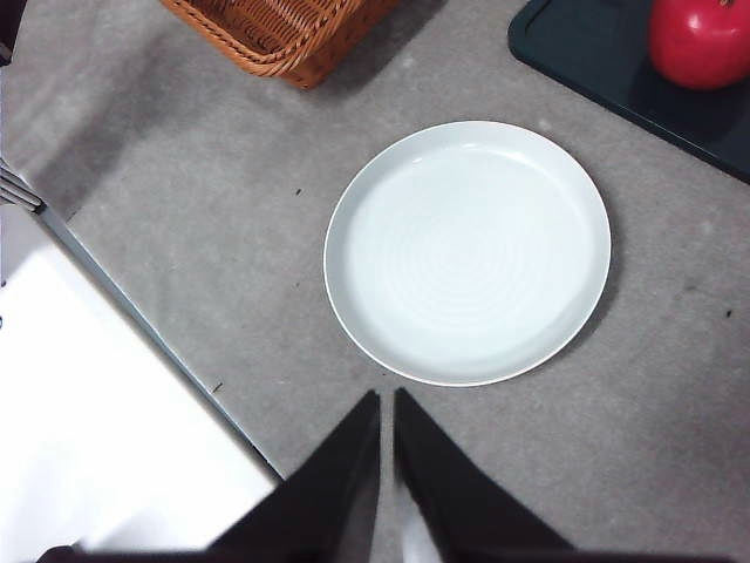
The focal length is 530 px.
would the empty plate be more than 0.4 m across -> no
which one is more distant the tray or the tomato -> the tray
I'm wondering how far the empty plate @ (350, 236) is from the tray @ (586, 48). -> ~0.218 m
